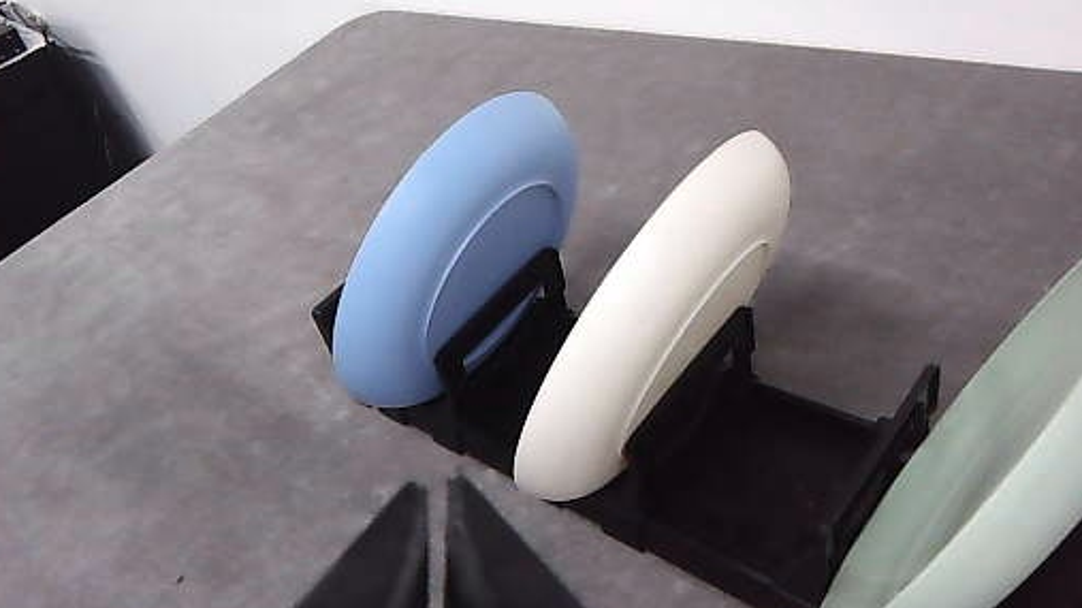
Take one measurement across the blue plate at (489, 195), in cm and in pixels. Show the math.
Actual span ~ 18.5 cm
Edge pixels: (341, 381), (560, 116)
Span in the image = sqrt((560 - 341)**2 + (381 - 116)**2) = 344 px
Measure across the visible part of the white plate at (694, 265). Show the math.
Actual span ~ 18.1 cm
Edge pixels: (526, 488), (778, 154)
Span in the image = sqrt((778 - 526)**2 + (488 - 154)**2) = 418 px
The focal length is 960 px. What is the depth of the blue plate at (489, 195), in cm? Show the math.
Distance from the camera = focal length * actual span / span in the image = 960 * 18.5 / 344 = 51.6 cm
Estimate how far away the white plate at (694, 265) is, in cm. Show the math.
Distance from the camera = focal length * actual span / span in the image = 960 * 18.1 / 418 = 41.6 cm
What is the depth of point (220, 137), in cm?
99.9
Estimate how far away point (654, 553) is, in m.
0.482
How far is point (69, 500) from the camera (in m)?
0.638
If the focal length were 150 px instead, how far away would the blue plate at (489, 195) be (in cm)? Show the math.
Distance from the camera = focal length * actual span / span in the image = 150 * 18.5 / 344 = 8.1 cm
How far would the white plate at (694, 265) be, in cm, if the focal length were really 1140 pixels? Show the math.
Distance from the camera = focal length * actual span / span in the image = 1140 * 18.1 / 418 = 49.4 cm
